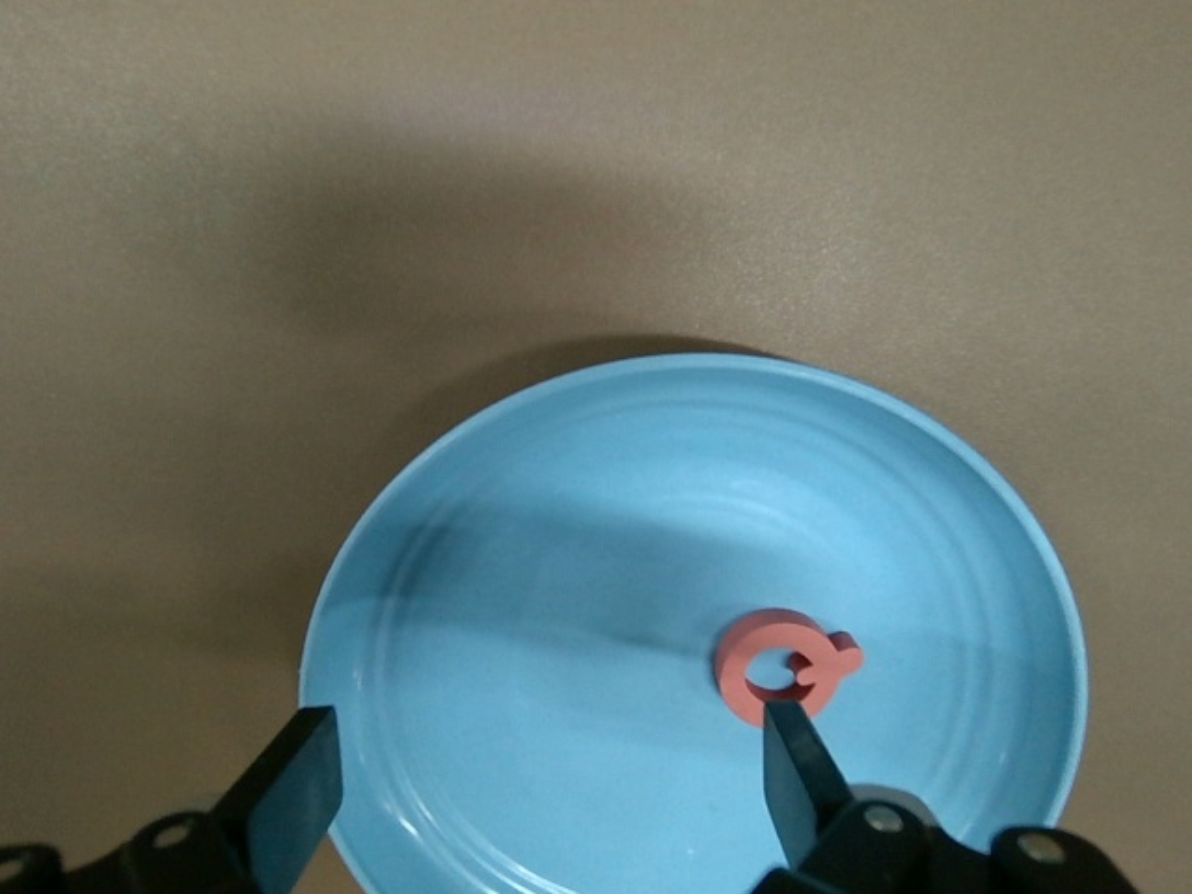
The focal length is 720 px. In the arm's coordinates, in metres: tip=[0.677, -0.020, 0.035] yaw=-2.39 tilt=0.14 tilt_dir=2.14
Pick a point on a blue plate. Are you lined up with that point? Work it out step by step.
Blue plate: at (559, 559)
Going straight down, the gripper lands at: (562, 638)
Gap right in the image ≈ 0.000 m
Gap up in the image ≈ 0.023 m
Image right, in the arm's axes = (cos(yaw), sin(yaw)) = (cos(-2.39), sin(-2.39)) = (-0.731, -0.683)
Image up, in the arm's axes = (-sin(yaw), cos(yaw)) = (0.683, -0.731)
Move = gap right × image right + gap up × image up = 0.000 × (-0.731, -0.683) + 0.023 × (0.683, -0.731) = (0.016, -0.017) m
Target = tip + move = (0.677, -0.020) + (0.016, -0.017) = (0.693, -0.037) m
Distance to move = √(0.016² + (-0.017)²) = 0.023 m
Lined up (within 0.02 m)? 0.023 ≥ 0.02, so no
